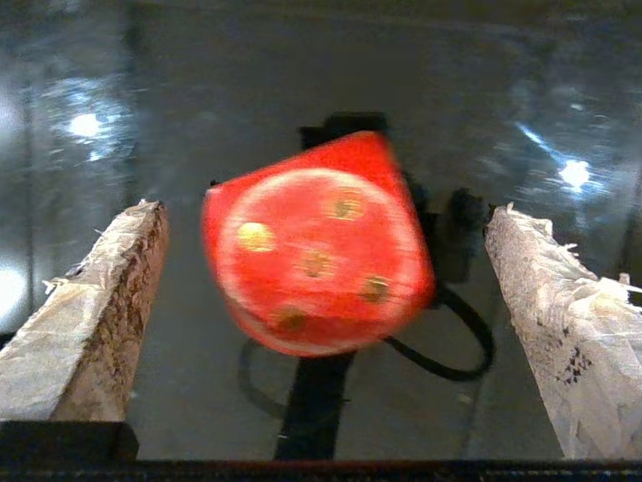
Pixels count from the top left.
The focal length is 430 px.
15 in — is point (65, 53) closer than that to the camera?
yes
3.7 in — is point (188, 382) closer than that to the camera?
no
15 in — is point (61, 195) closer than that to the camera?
yes
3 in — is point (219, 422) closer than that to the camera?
no
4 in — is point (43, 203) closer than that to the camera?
no
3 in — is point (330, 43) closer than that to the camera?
no
